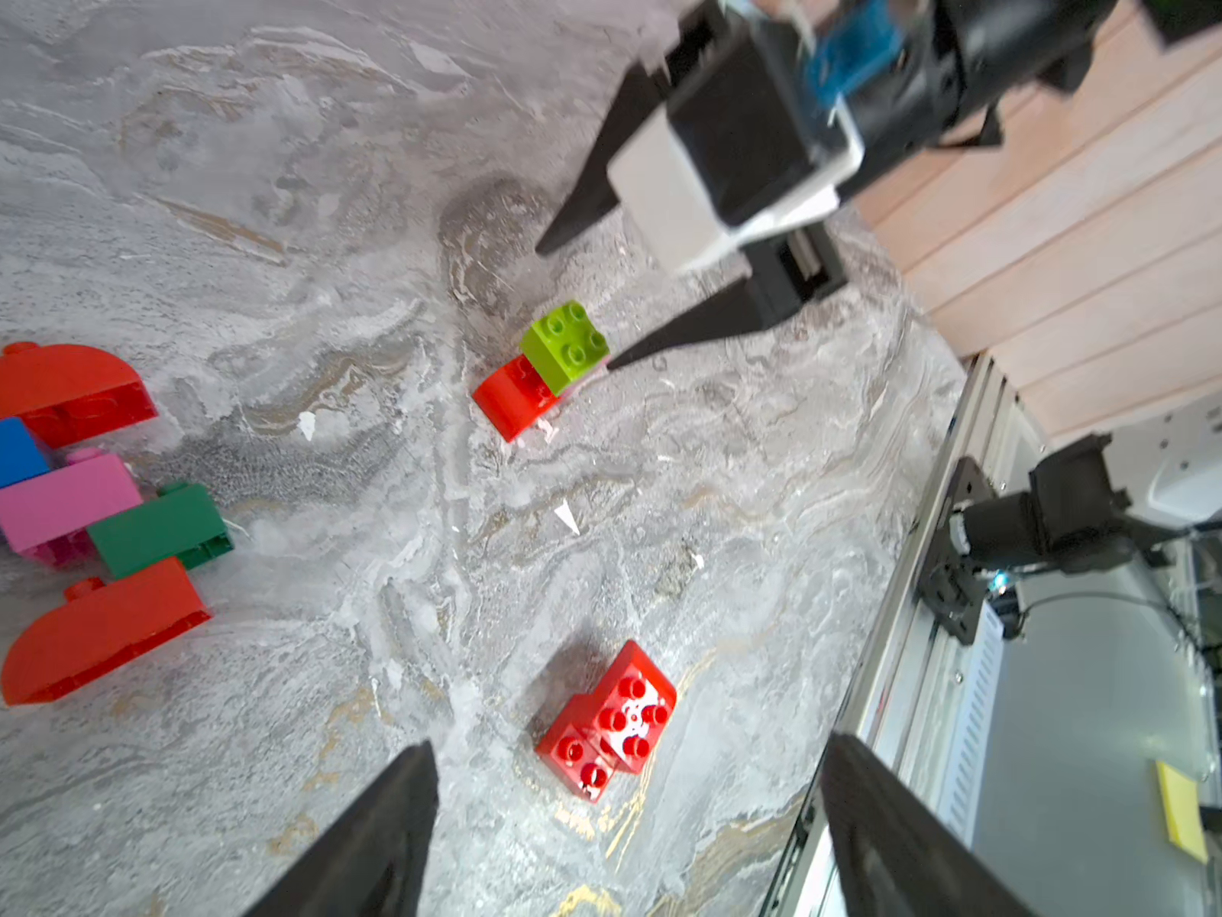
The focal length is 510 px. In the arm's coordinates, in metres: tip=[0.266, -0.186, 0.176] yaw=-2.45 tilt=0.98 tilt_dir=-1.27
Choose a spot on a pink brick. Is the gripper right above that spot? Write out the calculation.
Pink brick: at (41, 510)
Where the gripper would land: (450, 731)
Error right in the image ≈ -0.138 m
Error up in the image ≈ 0.062 m
Image right, in the arm's axes = (cos(yaw), sin(yaw)) = (cos(-2.45), sin(-2.45)) = (-0.770, -0.638)
Image up, in the arm's axes = (-sin(yaw), cos(yaw)) = (0.638, -0.770)
Move = error right × image right + error up × image up = -0.138 × (-0.770, -0.638) + 0.062 × (0.638, -0.770) = (0.146, 0.040) m
Target = tip + move = (0.266, -0.186) + (0.146, 0.040) = (0.412, -0.146) m
Length of the move = √(0.146² + 0.040²) = 0.151 m
Lined up (within 0.02 m)? 0.151 ≥ 0.02, so no
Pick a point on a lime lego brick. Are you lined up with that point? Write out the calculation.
Lime lego brick: at (565, 348)
Where the gripper would land: (450, 731)
Error right in the image ≈ 0.021 m
Error up in the image ≈ 0.157 m
Image right, in the arm's axes = (cos(yaw), sin(yaw)) = (cos(-2.45), sin(-2.45)) = (-0.770, -0.638)
Image up, in the arm's axes = (-sin(yaw), cos(yaw)) = (0.638, -0.770)
Move = error right × image right + error up × image up = 0.021 × (-0.770, -0.638) + 0.157 × (0.638, -0.770) = (0.084, -0.134) m
Target = tip + move = (0.266, -0.186) + (0.084, -0.134) = (0.350, -0.320) m
Length of the move = √(0.084² + (-0.134)²) = 0.158 m
Lined up (within 0.02 m)? 0.158 ≥ 0.02, so no
